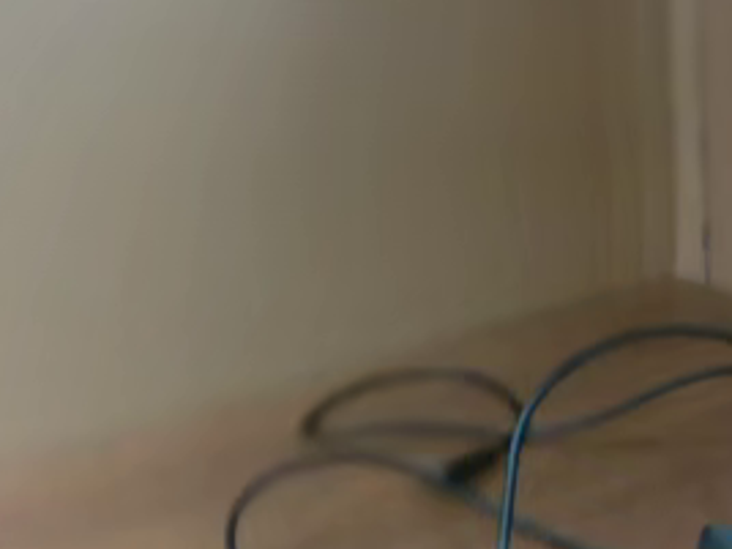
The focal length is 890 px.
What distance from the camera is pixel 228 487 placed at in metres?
0.544

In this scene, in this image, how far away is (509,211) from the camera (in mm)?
712

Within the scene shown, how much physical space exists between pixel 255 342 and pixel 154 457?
117mm

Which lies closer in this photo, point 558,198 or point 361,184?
point 361,184

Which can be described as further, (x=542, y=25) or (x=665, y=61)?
(x=665, y=61)

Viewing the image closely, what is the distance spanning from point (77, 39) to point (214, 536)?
0.322 meters

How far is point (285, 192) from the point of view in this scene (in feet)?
2.092

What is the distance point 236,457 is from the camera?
580 millimetres

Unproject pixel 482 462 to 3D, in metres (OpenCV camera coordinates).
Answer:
(0.067, 0.111, 0.538)

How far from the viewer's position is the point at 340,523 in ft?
1.635

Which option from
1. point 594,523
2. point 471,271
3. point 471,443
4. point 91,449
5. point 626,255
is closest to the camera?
point 594,523

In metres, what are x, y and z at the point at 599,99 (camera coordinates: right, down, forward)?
(0.182, -0.138, 0.713)

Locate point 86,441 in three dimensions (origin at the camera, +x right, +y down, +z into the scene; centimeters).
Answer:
(-20.1, 12.0, 62.4)

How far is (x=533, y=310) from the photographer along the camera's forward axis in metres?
0.745

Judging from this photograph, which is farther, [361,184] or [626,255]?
[626,255]

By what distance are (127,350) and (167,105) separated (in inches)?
6.98

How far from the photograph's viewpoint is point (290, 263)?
0.654m

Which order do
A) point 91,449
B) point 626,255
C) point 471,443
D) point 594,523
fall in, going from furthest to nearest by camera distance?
point 626,255, point 91,449, point 471,443, point 594,523

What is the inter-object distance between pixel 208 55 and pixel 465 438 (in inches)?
11.93

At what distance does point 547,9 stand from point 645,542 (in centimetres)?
39.8

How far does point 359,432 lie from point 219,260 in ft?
0.515

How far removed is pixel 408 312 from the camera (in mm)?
703

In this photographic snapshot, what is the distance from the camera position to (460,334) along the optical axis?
724 mm
